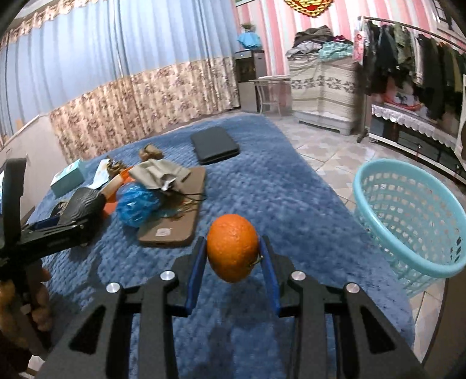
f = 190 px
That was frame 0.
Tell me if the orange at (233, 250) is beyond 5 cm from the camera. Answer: Yes
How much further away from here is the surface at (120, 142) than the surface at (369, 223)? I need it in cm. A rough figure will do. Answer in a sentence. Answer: The camera's distance to the surface at (120, 142) is greater than its distance to the surface at (369, 223) by 190 cm.
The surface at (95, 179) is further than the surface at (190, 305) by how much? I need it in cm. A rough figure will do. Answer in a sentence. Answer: From the viewpoint, the surface at (95, 179) is farther than the surface at (190, 305) by approximately 30 cm.
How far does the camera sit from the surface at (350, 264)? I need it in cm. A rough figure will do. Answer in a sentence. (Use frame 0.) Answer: The z-distance from the camera to the surface at (350, 264) is 13 cm.
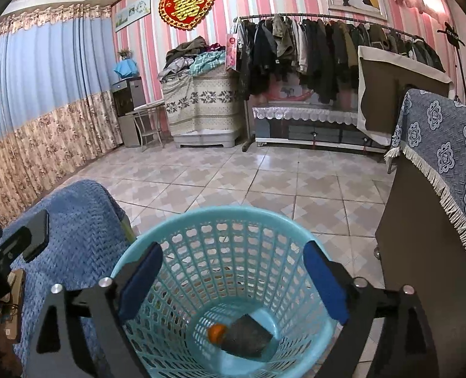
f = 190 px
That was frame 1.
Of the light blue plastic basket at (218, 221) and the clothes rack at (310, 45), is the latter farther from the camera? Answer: Yes
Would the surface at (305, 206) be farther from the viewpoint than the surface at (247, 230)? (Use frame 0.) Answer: Yes
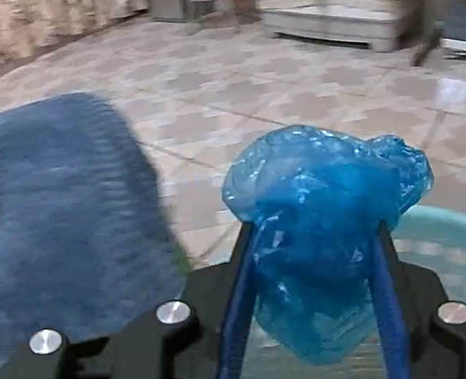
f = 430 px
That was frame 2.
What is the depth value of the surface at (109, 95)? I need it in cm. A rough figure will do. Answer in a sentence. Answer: In camera coordinates, the surface at (109, 95) has a depth of 184 cm.
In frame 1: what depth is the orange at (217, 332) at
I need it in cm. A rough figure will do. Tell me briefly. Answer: The depth at the orange at (217, 332) is 28 cm.
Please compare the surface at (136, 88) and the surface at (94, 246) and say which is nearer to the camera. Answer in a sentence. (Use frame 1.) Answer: When the surface at (136, 88) and the surface at (94, 246) are compared by distance to the camera, the closer is the surface at (94, 246).
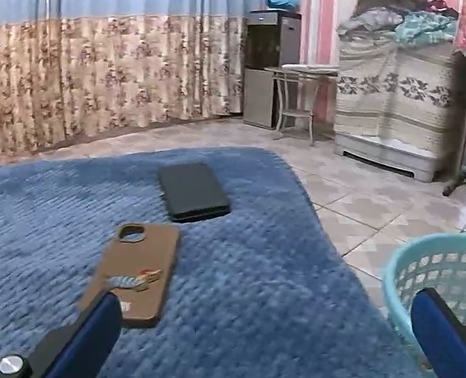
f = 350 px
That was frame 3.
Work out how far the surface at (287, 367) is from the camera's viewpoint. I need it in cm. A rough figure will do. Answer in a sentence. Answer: The surface at (287, 367) lies at roughly 23 cm from the camera.
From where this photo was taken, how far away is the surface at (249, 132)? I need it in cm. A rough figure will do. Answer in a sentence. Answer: The distance from the camera to the surface at (249, 132) is 283 cm.
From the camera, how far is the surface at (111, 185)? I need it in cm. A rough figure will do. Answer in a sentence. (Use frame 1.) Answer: The estimated depth of the surface at (111, 185) from the camera is 153 cm.
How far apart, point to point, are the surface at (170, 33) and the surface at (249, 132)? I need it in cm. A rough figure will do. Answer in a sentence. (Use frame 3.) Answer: The straight-line distance between the surface at (170, 33) and the surface at (249, 132) is 104 cm.
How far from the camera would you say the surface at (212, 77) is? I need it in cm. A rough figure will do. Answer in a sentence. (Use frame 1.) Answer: The surface at (212, 77) appears at a camera distance of 158 cm.
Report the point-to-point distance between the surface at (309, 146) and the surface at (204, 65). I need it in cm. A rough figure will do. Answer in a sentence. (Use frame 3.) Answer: The surface at (309, 146) and the surface at (204, 65) sit about 118 cm from each other.
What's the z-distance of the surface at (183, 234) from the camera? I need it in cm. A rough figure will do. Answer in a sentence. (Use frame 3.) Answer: The surface at (183, 234) lies at roughly 40 cm from the camera.
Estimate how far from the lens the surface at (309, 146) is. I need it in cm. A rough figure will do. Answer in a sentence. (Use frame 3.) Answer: The distance between the lens and the surface at (309, 146) is 250 cm.
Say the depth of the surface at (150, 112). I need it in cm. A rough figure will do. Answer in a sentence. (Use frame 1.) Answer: The z-distance from the camera to the surface at (150, 112) is 229 cm.
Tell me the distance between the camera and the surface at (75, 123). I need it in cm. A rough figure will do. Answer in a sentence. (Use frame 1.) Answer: Along the camera's viewing axis, the surface at (75, 123) is 186 cm out.
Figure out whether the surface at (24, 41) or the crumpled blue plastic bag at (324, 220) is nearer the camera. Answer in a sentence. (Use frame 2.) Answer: Of the crumpled blue plastic bag at (324, 220) and the surface at (24, 41), nearest the camera position is the crumpled blue plastic bag at (324, 220).
